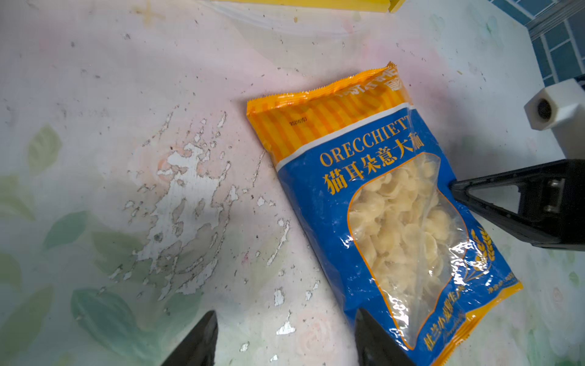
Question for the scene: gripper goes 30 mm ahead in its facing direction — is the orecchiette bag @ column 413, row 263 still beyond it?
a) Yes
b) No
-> a) Yes
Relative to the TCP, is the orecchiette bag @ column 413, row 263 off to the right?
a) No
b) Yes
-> b) Yes
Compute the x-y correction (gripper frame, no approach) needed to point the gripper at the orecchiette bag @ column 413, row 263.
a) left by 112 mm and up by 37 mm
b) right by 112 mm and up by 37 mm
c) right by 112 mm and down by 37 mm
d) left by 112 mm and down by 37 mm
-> c) right by 112 mm and down by 37 mm
